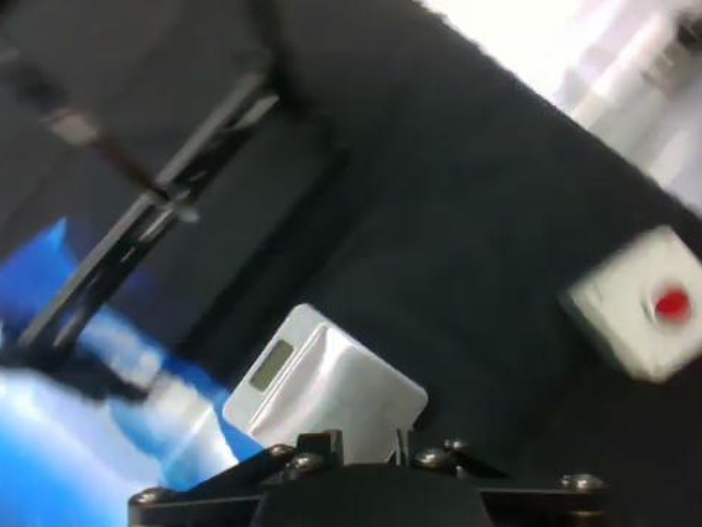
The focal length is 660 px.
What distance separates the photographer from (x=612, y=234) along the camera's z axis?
48.0cm

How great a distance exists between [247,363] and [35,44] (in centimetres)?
30.9

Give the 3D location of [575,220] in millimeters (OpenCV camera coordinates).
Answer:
(167, -32, 484)

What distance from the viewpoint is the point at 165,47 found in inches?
21.03

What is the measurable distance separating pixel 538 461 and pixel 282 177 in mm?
282

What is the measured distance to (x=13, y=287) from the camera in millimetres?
524

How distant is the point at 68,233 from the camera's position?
0.525 m

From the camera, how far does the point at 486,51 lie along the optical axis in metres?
0.506

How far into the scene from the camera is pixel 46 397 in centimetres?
51.1

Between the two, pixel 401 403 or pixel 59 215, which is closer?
pixel 401 403

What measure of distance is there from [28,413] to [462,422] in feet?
1.062

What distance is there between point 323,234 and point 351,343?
85 mm

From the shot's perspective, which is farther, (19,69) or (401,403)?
(19,69)

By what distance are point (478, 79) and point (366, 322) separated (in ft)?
0.674

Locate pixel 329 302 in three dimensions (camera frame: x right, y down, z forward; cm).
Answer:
(-1.6, 2.9, 49.7)

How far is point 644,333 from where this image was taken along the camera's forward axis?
0.445 metres

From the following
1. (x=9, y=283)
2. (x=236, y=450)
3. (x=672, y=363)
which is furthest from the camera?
(x=9, y=283)

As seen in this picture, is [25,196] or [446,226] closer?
[446,226]

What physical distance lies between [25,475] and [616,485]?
0.430 metres

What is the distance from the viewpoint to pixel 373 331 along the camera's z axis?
1.609 ft

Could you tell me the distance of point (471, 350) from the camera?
18.96 inches

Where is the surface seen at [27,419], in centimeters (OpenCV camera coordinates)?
(-24.2, 11.6, 51.0)

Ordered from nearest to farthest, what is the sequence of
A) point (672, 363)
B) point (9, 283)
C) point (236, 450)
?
point (672, 363)
point (236, 450)
point (9, 283)
